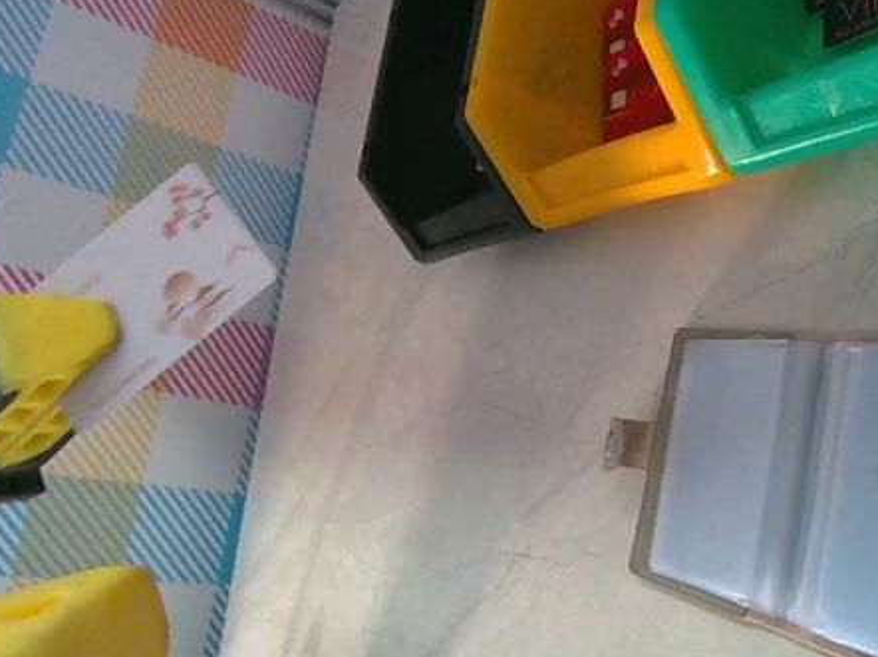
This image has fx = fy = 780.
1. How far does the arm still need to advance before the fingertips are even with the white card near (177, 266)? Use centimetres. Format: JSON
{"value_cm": 17.5}
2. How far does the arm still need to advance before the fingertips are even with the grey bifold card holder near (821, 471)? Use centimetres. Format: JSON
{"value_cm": 14.1}
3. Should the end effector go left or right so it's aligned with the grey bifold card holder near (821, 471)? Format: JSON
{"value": "right"}
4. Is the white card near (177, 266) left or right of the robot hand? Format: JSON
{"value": "left"}
